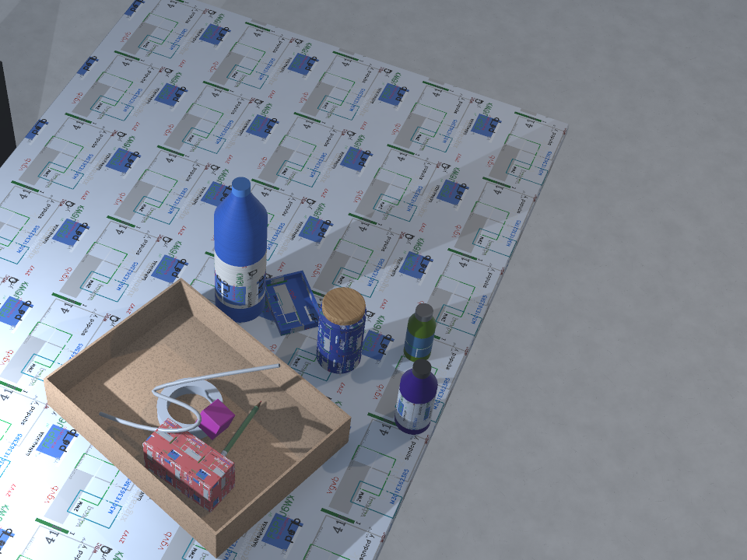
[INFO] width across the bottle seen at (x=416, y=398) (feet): 0.2
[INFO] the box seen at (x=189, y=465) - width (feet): 0.3
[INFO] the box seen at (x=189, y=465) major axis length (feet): 0.5
